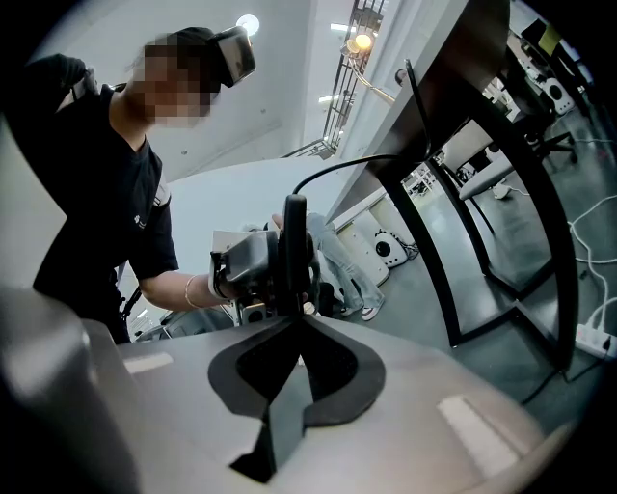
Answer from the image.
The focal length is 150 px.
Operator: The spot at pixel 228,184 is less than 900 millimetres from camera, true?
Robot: nope
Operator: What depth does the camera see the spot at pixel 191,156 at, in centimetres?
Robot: 412.6 centimetres
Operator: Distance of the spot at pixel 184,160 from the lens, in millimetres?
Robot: 4062 millimetres
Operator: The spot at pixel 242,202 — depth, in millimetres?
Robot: 2068 millimetres
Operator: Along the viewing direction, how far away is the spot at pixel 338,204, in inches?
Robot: 14.7 inches
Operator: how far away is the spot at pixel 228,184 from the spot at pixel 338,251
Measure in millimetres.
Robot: 2040 millimetres
